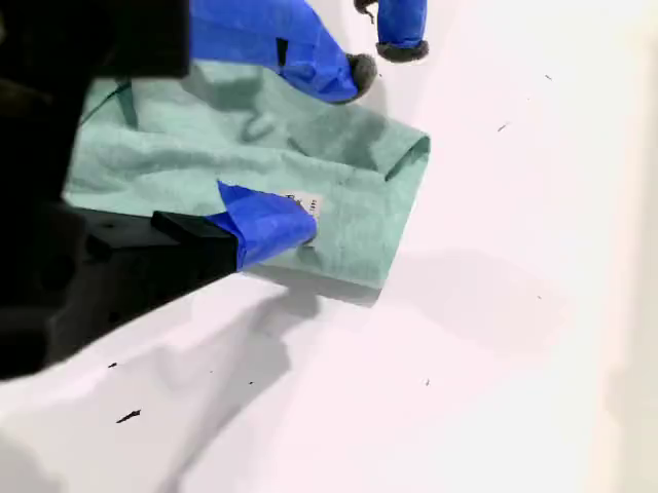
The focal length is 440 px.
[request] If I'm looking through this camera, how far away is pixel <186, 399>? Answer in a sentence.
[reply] The depth of pixel <186, 399> is 15.2 centimeters.
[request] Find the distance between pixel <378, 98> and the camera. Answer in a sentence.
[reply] Pixel <378, 98> appears at a camera distance of 21.3 centimeters.
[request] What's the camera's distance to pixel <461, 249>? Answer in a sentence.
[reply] The z-distance from the camera to pixel <461, 249> is 18.8 centimeters.
